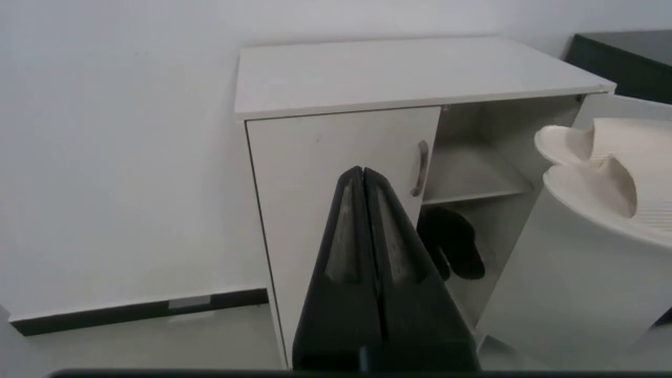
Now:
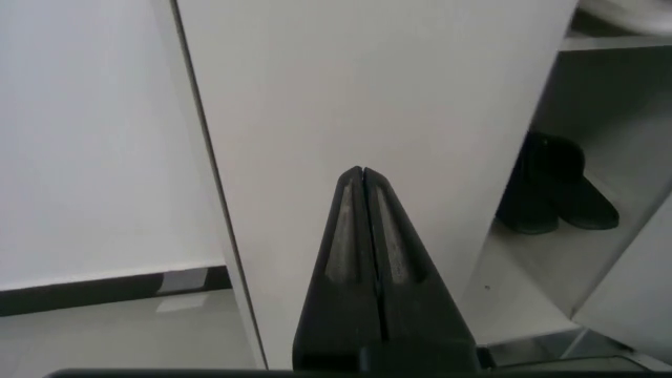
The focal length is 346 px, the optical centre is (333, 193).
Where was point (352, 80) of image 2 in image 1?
[320, 211]
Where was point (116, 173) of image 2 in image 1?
[157, 229]
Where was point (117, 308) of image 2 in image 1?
[141, 323]
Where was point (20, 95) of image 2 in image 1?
[105, 181]
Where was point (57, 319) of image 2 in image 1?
[95, 332]
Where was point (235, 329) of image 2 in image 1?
[234, 340]
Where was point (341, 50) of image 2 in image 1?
[315, 200]
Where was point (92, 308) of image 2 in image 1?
[122, 323]
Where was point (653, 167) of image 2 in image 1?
[506, 242]
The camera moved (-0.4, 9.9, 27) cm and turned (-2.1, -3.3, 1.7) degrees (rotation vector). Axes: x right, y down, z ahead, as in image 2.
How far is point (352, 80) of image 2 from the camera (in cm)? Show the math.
In image 1: (320, 211)
Lens distortion: small
Corrected for the turn = (320, 211) rotated by (2.1, 3.3, -1.7) degrees = (340, 198)
Shift in y = 198 - 80 = 118 px
Pixels from centre = 198 - 193 = 5 px
Depth = (focal length · move down - pixels from centre · move ahead) / shift = (346 · 9.9 - 5 · 27) / 118 = (3425.4 - 135) / 118 = 3290.4 / 118 = 27.9 cm
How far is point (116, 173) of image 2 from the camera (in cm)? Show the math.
In image 1: (157, 229)
Lens distortion: small
Corrected for the turn = (157, 229) rotated by (2.1, 3.3, -1.7) degrees = (183, 220)
Shift in x = 183 - 116 = 67 px
Pixels from centre = 183 - 333 = -150 px
Depth = (focal length · move right - pixels from centre · move ahead) / shift = (346 · (-0.4) - (-150) · 27) / 67 = (-138.4 - (-4050)) / 67 = 3911.6 / 67 = 58.4 cm
